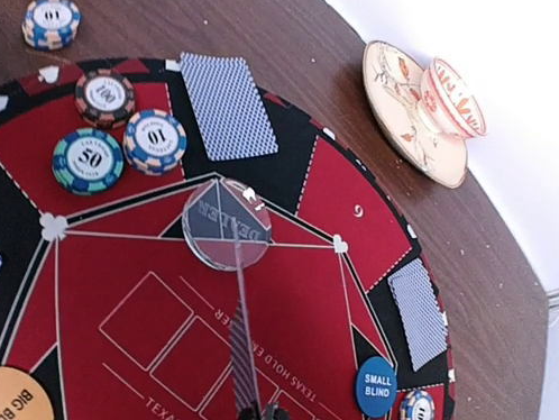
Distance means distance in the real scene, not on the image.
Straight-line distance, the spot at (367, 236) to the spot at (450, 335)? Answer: 15.1 cm
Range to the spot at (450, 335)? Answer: 35.6 cm
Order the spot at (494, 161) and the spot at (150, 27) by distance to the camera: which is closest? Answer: the spot at (150, 27)
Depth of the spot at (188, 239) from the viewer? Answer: 22.5 cm
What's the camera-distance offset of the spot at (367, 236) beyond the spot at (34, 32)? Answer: 12.9 cm
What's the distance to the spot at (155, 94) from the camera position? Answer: 24.9 cm
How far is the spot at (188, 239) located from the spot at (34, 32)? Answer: 17.4 cm
